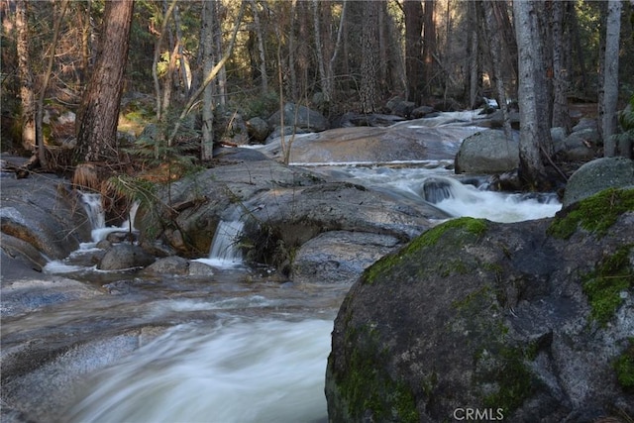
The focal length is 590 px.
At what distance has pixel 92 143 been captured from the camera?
10.2 m

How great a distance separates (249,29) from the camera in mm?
27969

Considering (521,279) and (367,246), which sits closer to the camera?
(521,279)

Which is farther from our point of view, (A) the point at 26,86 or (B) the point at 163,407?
(A) the point at 26,86

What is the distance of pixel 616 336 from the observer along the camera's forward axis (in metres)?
2.20

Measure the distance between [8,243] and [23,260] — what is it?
0.37 metres

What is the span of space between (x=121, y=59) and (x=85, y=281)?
499 centimetres

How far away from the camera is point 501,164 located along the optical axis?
1266cm

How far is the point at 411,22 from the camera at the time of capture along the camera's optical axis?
86.2 ft

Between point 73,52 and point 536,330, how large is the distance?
16020 millimetres

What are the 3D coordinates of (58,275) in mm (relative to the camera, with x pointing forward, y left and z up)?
(7000, 3066, -765)

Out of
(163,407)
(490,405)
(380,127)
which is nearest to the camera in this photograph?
(490,405)

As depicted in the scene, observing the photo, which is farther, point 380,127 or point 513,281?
point 380,127

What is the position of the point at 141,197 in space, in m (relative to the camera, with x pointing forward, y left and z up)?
(8.03, 2.40, 0.19)

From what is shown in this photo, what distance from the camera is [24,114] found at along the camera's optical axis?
1470 centimetres

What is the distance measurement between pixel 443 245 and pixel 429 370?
27.9 inches

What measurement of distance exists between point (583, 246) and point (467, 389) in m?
0.88

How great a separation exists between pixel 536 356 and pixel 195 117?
1277 centimetres

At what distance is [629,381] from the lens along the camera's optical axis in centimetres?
210

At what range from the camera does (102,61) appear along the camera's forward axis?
1038 cm

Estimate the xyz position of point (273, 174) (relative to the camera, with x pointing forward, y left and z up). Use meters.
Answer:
(9.72, 0.71, 0.60)

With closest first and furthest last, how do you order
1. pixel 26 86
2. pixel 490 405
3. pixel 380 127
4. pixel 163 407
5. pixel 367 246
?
pixel 490 405
pixel 163 407
pixel 367 246
pixel 26 86
pixel 380 127

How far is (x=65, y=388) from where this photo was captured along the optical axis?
366 centimetres
